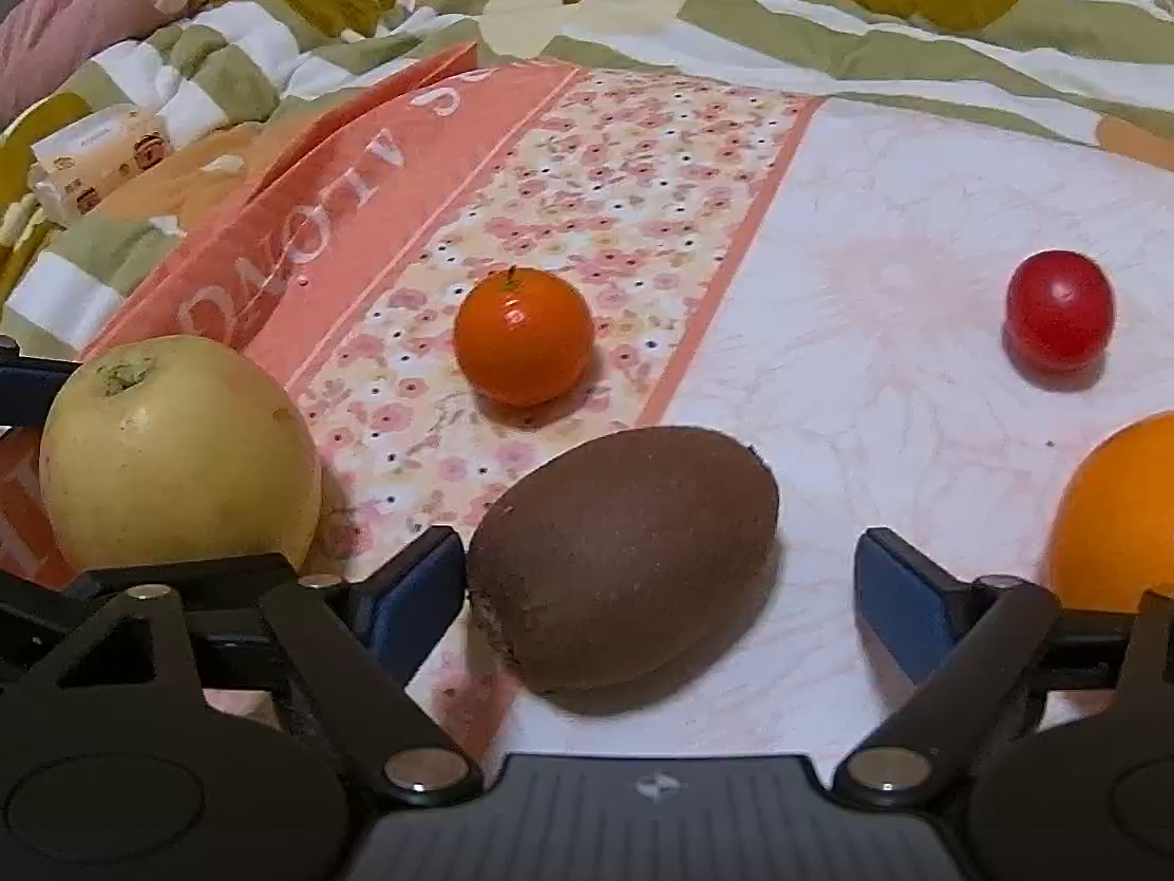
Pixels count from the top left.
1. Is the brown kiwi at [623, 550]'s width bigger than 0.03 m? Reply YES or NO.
YES
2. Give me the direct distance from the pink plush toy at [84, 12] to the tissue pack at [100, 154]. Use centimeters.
29.1 cm
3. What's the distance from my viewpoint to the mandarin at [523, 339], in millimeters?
198 mm
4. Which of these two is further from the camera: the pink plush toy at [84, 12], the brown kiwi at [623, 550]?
the pink plush toy
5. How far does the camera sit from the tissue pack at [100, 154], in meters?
0.635 m
